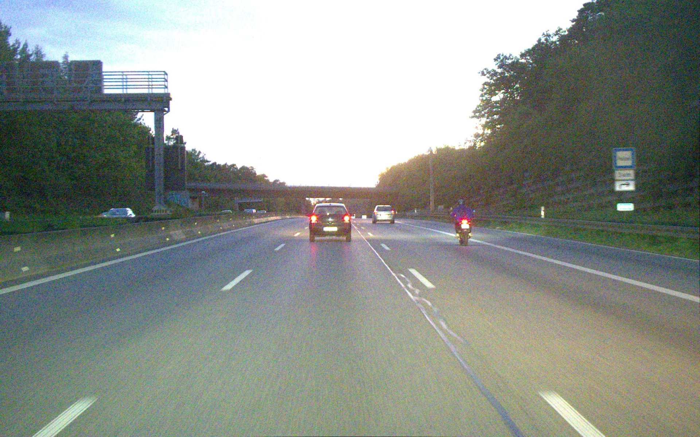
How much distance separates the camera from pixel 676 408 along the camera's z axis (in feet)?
29.5

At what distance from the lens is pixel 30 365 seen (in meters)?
11.3

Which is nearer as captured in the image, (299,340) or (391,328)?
(299,340)

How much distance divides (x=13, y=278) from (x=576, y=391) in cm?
1539

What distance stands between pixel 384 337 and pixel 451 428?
5224mm

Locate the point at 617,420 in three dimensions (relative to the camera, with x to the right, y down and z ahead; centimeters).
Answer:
(185, 141, 860)

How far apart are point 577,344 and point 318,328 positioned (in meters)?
3.08

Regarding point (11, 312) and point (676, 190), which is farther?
point (676, 190)

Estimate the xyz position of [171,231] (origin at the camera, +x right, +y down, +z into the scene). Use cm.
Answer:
(-634, 63, 4505)

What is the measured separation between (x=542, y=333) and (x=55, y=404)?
256 inches

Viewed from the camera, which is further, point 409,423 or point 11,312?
point 11,312

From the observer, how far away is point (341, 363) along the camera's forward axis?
37.4 ft

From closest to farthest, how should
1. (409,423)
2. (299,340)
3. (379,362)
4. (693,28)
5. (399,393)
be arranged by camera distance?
(409,423) → (399,393) → (379,362) → (299,340) → (693,28)

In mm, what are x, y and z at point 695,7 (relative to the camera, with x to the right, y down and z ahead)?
(14511, -8595, 52172)

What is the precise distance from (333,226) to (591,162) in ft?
95.7

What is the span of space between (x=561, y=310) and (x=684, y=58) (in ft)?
141

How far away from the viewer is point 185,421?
846 centimetres

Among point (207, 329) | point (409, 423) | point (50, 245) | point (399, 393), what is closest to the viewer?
point (409, 423)

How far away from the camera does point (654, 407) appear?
29.8 ft

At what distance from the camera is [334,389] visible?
32.3 ft

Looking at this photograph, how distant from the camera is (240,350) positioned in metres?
12.3

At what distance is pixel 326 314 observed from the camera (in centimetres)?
1622

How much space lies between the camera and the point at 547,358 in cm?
1184
